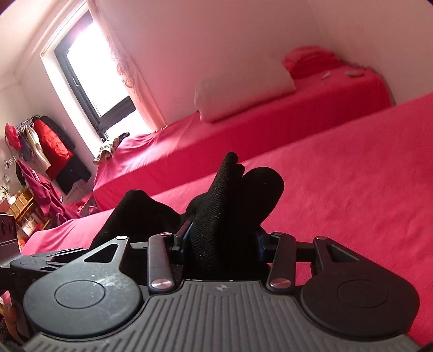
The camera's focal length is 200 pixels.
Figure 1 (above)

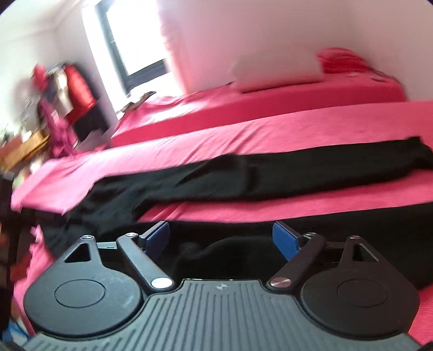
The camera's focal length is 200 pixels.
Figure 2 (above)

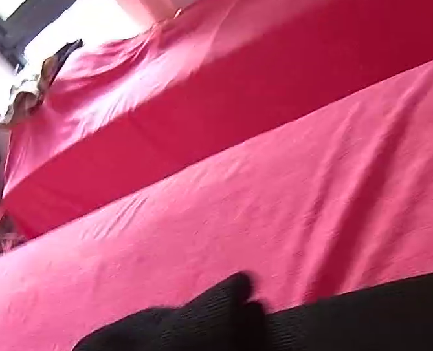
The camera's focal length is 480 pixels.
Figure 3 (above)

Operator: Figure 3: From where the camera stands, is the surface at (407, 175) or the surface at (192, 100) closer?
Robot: The surface at (407, 175)
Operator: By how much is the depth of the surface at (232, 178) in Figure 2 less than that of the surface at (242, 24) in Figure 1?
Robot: 0.803 meters
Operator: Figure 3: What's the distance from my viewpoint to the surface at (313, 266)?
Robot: 0.276 meters
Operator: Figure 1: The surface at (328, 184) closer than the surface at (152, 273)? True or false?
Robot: False
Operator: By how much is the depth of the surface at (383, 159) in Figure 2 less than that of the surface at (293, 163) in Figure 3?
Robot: 0.147 meters
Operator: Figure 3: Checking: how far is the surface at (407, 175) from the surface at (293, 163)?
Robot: 0.111 meters
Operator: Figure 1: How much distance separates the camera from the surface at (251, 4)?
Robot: 1.031 meters
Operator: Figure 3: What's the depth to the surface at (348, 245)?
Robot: 0.271 meters
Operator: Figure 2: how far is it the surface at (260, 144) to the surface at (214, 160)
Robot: 0.118 meters
